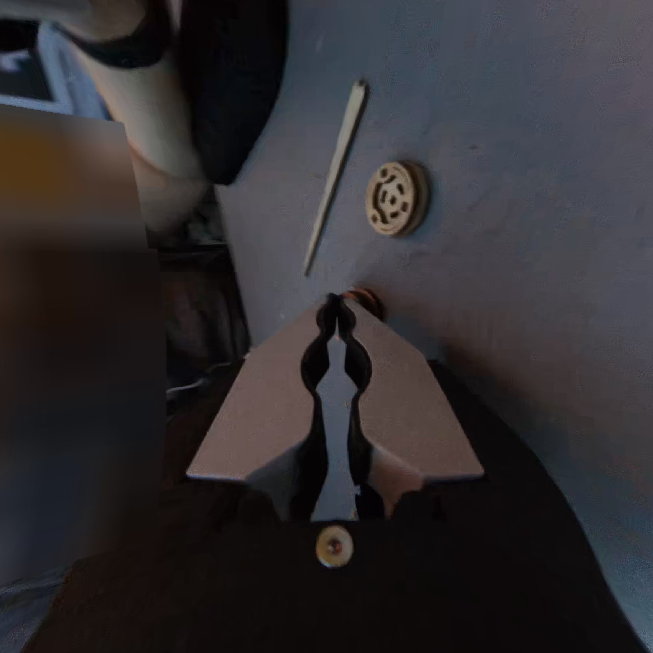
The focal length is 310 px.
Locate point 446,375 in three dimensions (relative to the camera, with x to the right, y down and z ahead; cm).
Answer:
(3.6, 1.5, 9.0)

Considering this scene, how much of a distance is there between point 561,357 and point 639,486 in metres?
0.036

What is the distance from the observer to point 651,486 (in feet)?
0.239

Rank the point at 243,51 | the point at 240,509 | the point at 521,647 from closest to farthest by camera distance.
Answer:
the point at 521,647
the point at 240,509
the point at 243,51

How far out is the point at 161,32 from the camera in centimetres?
19.8

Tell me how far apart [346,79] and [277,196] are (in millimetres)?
93

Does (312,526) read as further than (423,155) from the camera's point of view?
No

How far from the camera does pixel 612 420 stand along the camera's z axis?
78mm

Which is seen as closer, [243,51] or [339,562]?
[339,562]

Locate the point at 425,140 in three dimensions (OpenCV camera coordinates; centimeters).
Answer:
(3.6, -6.8, 11.3)

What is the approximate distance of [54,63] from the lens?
557 millimetres

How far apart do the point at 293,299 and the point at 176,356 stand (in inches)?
7.78

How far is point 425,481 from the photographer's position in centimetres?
6.2

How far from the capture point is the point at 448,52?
0.101 meters

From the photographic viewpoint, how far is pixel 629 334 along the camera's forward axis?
0.073 meters

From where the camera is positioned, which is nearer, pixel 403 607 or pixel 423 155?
pixel 403 607

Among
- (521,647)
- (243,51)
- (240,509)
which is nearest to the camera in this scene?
(521,647)

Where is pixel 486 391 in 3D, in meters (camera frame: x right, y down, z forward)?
(0.058, 0.024, 0.108)

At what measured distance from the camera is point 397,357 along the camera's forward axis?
0.097 meters

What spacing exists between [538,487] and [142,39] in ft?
0.927

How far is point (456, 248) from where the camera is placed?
0.110 meters

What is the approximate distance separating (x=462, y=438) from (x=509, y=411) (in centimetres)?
4.4

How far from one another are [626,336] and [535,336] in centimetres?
2.1
